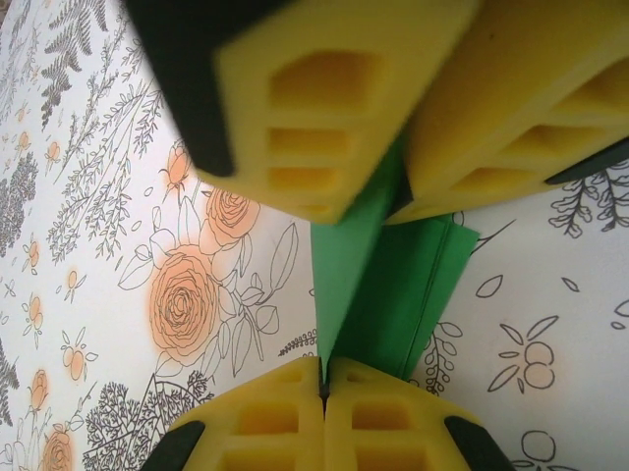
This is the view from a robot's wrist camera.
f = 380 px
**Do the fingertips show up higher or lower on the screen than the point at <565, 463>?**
higher

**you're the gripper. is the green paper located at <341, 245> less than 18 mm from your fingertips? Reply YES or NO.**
NO

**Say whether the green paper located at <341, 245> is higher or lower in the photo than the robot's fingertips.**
higher

